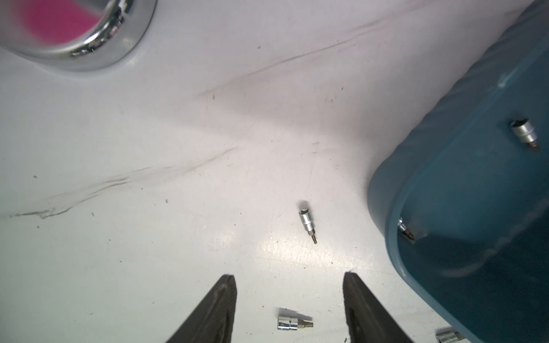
| range the surface at (115, 68) to the surface at (184, 156) (centimetres) | 8.3 |
| line length the surface at (61, 19) to the surface at (481, 89) (centimetres) | 27.4 |
| nearer the camera, the surface at (61, 19) or the surface at (156, 317) | surface at (61, 19) |
| the surface at (481, 89) depth value (centimetres) | 11.0 |
| range offset the surface at (115, 68) behind the surface at (214, 301) (centimetres) | 8.1 |
| the surface at (156, 317) ↔ the surface at (214, 301) distance (centimetres) | 19.8 |
